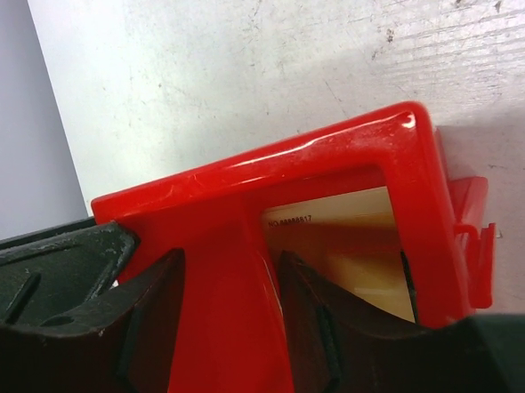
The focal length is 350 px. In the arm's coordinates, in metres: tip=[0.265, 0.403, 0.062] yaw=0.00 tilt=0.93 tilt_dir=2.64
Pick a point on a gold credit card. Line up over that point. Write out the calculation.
Gold credit card: pixel (343, 235)
Spot straight below the gripper: (273, 236)
Offset right in the picture: about 0.033 m
Offset up in the picture: about 0.014 m
Picture right, in the arm's axes = (cos(yaw), sin(yaw)) = (cos(0.00), sin(0.00)) = (1.000, 0.000)
Picture up, in the arm's axes = (-sin(yaw), cos(yaw)) = (0.000, 1.000)
Move = offset right * picture right + offset up * picture up = 0.033 * (1.000, 0.000) + 0.014 * (0.000, 1.000) = (0.033, 0.014) m
Goal = tip + move = (0.265, 0.403) + (0.033, 0.014) = (0.298, 0.417) m
Distance to move = sqrt(0.033^2 + 0.014^2) = 0.036 m
Lined up before the move (within 0.02 m)? 0.036 >= 0.02, so no
